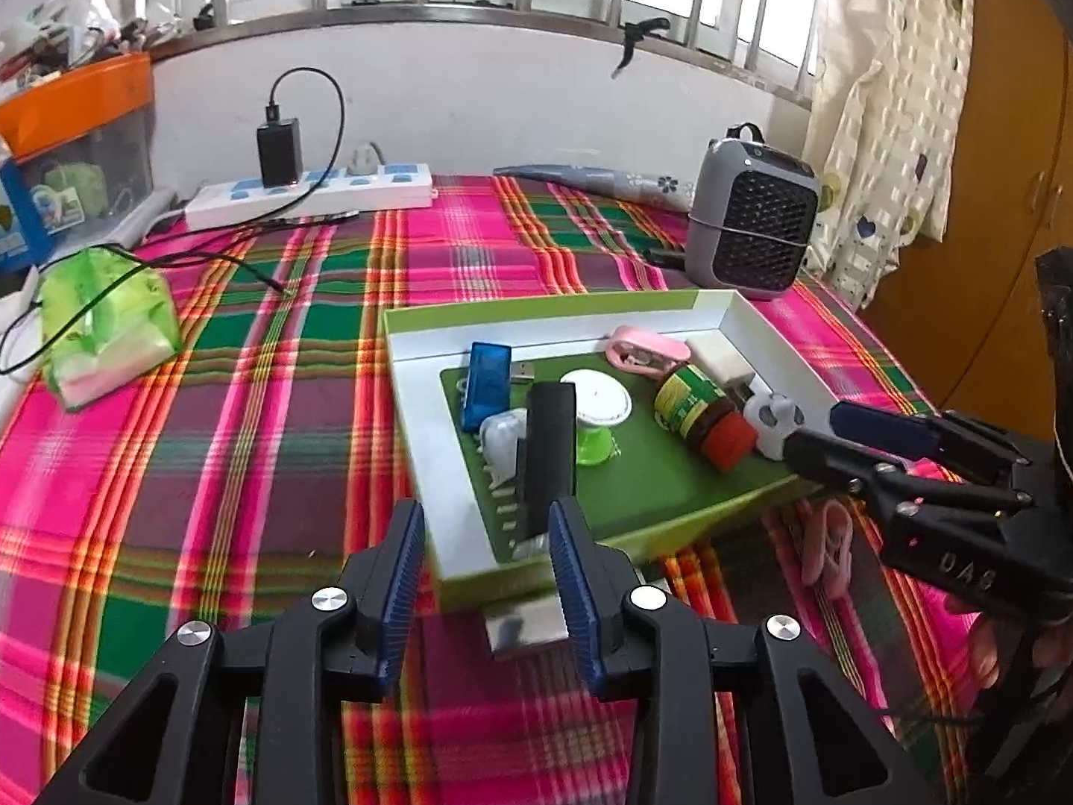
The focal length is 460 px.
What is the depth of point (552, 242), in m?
0.387
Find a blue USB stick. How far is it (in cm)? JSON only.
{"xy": [488, 374], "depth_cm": 22.7}
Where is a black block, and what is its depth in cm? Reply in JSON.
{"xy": [552, 445], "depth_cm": 16.1}
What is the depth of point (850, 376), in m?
0.288
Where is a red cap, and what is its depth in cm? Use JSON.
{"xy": [729, 442], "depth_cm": 19.5}
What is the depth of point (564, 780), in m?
0.112
